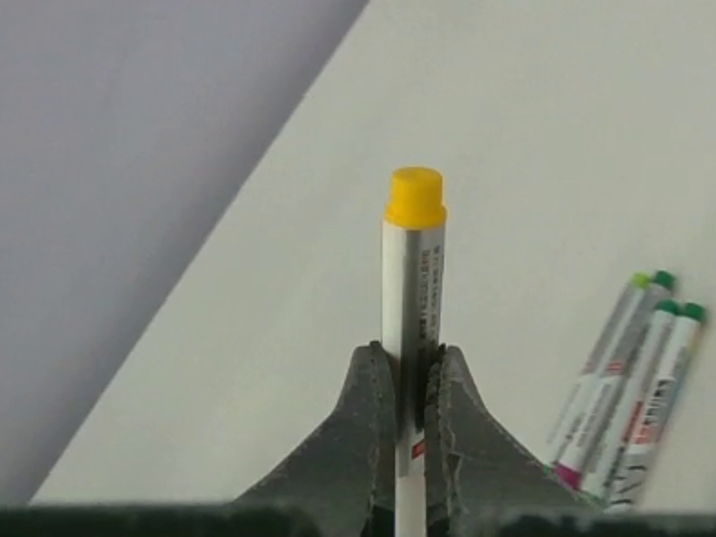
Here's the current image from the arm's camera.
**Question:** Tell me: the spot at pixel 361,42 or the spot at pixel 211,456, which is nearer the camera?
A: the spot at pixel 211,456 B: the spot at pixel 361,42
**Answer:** A

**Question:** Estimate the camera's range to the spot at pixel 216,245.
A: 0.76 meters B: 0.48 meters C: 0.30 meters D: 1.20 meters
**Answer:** A

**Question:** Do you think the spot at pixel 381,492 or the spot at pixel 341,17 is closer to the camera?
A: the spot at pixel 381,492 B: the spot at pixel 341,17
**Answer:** A

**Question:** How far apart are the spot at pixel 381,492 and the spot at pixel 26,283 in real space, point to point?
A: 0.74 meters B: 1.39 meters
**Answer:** A

